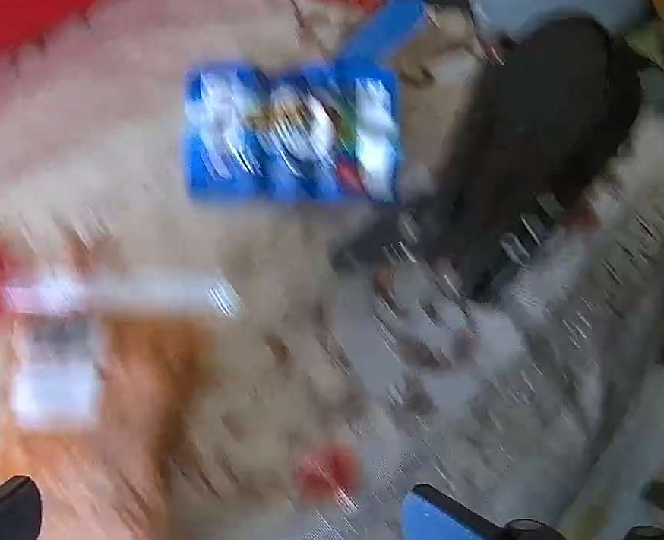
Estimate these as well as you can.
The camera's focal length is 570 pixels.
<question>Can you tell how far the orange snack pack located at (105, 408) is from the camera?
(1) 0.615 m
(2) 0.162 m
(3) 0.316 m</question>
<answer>2</answer>
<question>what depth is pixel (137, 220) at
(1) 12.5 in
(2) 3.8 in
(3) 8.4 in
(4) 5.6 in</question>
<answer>3</answer>
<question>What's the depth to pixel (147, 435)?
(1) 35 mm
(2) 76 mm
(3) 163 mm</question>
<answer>3</answer>
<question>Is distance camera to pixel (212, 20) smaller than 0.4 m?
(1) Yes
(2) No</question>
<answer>1</answer>
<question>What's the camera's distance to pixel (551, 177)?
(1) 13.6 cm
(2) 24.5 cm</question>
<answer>1</answer>
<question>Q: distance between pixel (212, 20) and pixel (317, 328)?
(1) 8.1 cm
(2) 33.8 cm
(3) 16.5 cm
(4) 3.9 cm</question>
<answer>3</answer>
